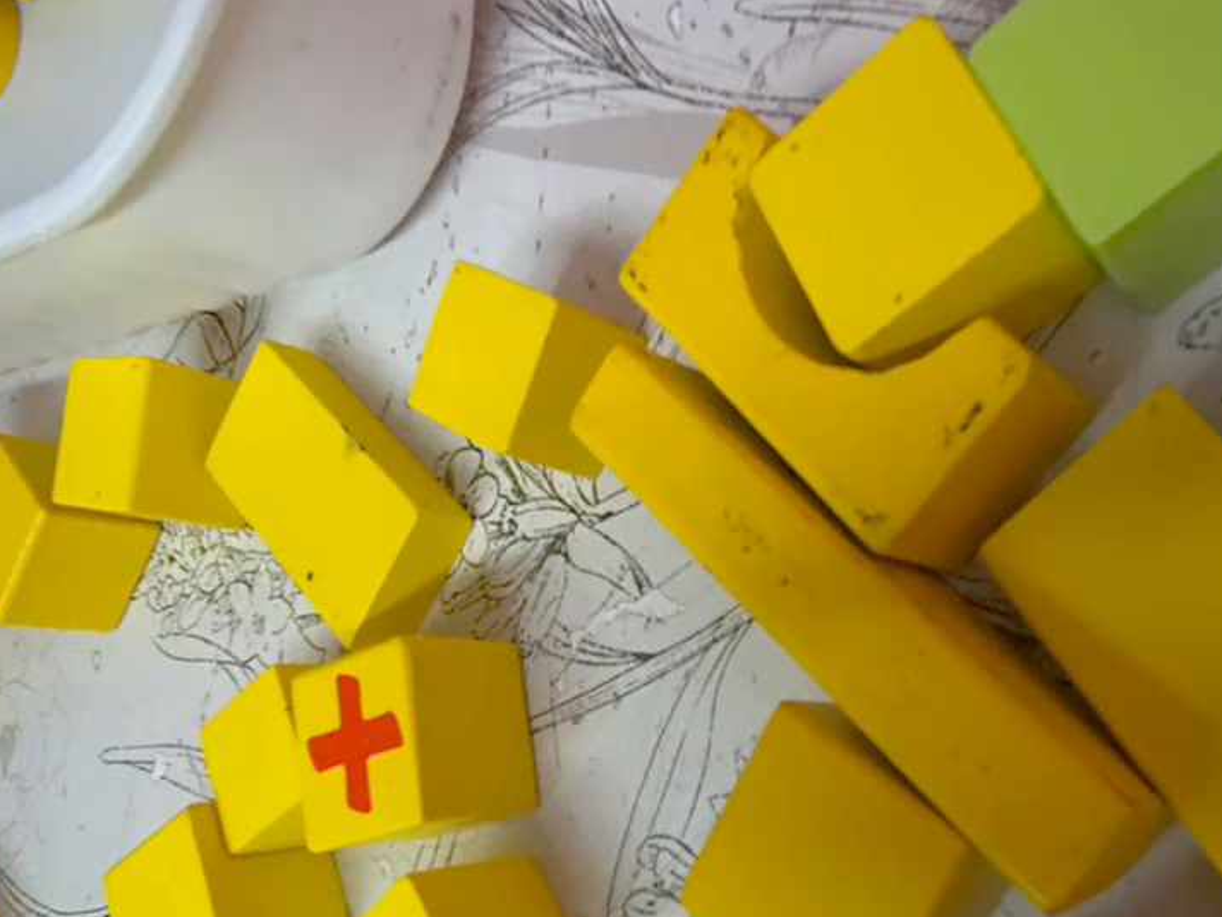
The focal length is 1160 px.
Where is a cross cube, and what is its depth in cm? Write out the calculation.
Location: (407, 744)
Edge pixels: (304, 751), (527, 725)
Size in the image = √((527 - 304)² + (751 - 725)²) = 225 px
Actual size ≈ 3.8 cm
Depth = focal length × actual size / size in the image = 1160 × 3.8 / 225 = 19.6 cm
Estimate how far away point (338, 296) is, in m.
0.249
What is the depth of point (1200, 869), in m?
0.145
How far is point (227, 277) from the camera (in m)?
0.234
